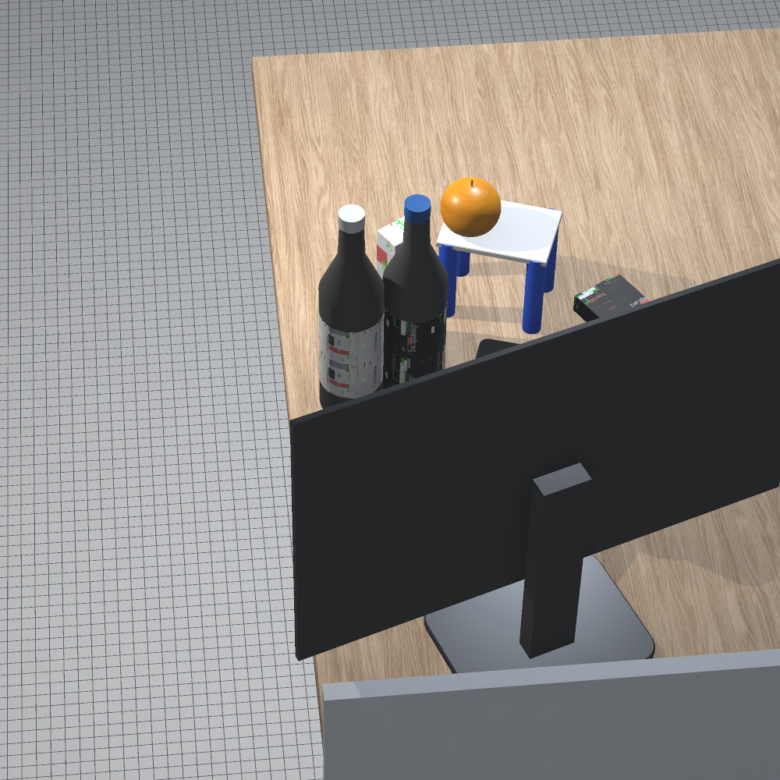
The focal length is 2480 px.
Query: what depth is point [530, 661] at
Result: 2.71 metres
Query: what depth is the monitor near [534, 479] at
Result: 2.53 metres
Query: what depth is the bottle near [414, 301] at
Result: 2.84 metres
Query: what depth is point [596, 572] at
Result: 2.79 metres
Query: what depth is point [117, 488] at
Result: 3.77 metres
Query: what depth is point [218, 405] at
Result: 3.89 metres
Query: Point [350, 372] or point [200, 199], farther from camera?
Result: point [200, 199]
